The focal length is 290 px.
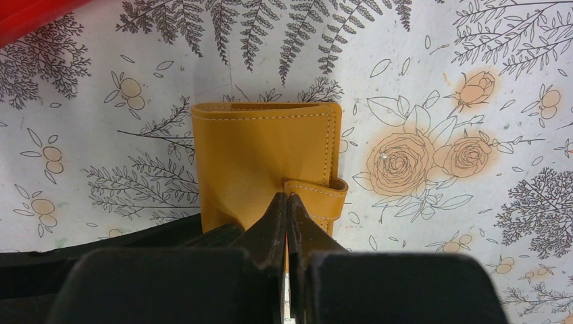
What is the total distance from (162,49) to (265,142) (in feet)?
0.222

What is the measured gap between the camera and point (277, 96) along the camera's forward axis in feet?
0.505

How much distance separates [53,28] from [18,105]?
46 millimetres

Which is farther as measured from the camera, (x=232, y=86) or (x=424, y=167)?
(x=424, y=167)

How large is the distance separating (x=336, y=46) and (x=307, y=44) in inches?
0.59

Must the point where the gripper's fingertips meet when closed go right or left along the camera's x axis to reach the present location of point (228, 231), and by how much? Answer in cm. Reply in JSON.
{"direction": "left", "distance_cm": 3.1}

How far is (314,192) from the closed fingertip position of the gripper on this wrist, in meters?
0.017

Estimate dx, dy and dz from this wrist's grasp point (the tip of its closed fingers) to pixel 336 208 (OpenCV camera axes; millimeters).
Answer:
(28, 6, 15)

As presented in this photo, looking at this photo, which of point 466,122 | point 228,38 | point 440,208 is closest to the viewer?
point 228,38

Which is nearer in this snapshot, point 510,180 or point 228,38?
point 228,38

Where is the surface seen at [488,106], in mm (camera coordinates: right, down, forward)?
(111, -33, 161)

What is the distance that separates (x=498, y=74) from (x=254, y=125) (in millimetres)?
133

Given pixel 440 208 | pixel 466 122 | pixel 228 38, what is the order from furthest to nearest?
pixel 440 208, pixel 466 122, pixel 228 38

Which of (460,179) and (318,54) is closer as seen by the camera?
(318,54)

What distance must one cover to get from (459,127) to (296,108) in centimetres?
9.7

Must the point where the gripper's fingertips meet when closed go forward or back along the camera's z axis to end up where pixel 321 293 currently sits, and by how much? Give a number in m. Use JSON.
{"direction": "back", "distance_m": 0.118}

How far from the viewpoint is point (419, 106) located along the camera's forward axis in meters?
0.159

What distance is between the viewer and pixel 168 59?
0.144m

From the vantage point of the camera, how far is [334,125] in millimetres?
148

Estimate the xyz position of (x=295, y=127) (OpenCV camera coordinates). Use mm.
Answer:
(3, -18, 142)

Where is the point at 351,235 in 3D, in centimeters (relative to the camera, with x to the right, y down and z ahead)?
(4.0, 4.6, 19.1)

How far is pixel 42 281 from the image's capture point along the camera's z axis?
0.362ft

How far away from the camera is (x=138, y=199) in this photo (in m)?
0.173

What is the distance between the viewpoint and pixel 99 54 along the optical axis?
0.465 feet

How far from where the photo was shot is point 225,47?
0.143m

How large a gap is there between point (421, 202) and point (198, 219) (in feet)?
0.447

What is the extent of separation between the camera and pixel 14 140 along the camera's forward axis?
0.512 ft
